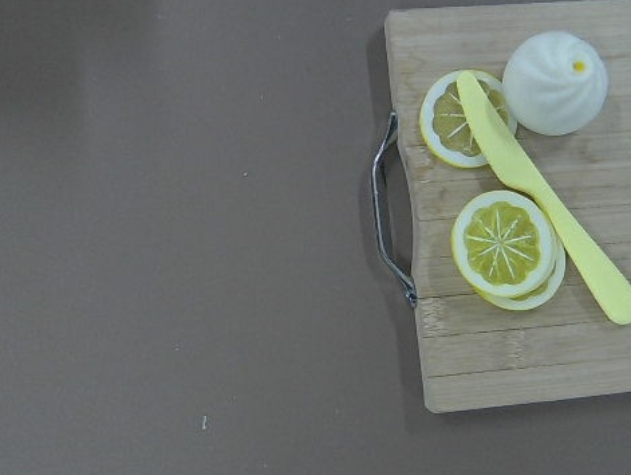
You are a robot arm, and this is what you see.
How far does the camera sit from the yellow knife seen at 587,258 in millimeters? Roughly is fine. Tell me briefly. Approximately 356 millimeters.
How far does the camera sit from the surface at 268,209 in millimeters? Roughly is fine. Tell me briefly. Approximately 370 millimeters.
How far does the camera sit from the surface at 139,349 in millimeters? Roughly is fine. Tell me briefly. Approximately 357 millimeters.
How far does the camera sit from the surface at 582,362 in millimeters? Roughly is fine. Tell me briefly. Approximately 357 millimeters.
How far does the camera sit from the surface at 286,121 in millimeters? Roughly is fine. Tell me briefly. Approximately 377 millimeters.
How far does the camera sit from the surface at 517,293 in millimeters? Roughly is fine. Tell me briefly. Approximately 344 millimeters.
Tell me the distance between the camera and the surface at 310,421. I need it in millimeters. Roughly is fine. Tell me briefly. It's 356 millimeters away.
distance from camera to the surface at 391,407 in millimeters? Roughly is fine. Tell me briefly. Estimated at 359 millimeters.
